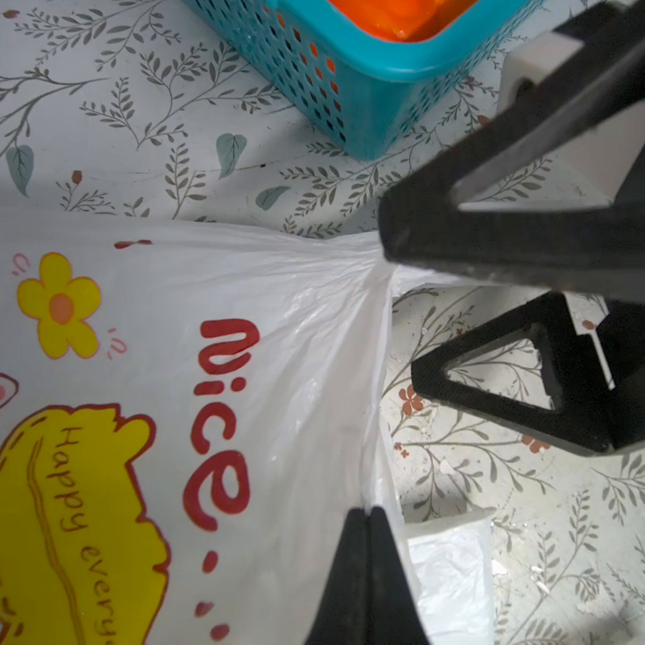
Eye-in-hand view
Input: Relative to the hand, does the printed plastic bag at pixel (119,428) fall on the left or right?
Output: left
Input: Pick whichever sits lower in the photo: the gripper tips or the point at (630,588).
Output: The point at (630,588).
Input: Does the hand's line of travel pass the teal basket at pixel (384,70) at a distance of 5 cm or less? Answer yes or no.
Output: No.
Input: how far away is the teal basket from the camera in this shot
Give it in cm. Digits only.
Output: 13.1
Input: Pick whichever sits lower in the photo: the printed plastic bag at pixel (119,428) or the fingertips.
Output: The fingertips.
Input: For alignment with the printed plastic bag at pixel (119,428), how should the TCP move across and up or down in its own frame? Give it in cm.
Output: left: 11.5; down: 3.1
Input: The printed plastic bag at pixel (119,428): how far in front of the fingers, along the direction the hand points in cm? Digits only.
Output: 6.9
